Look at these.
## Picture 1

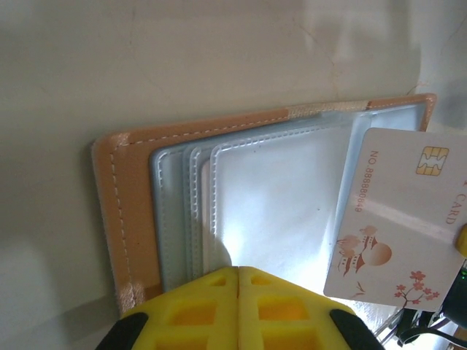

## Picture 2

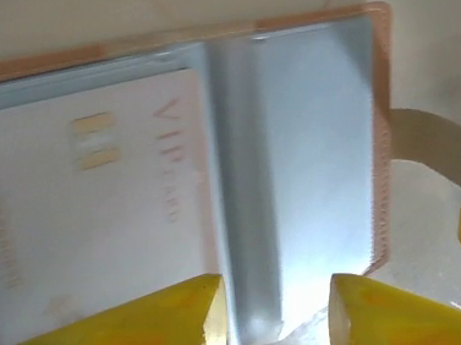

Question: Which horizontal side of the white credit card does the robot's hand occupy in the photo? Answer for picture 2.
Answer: right

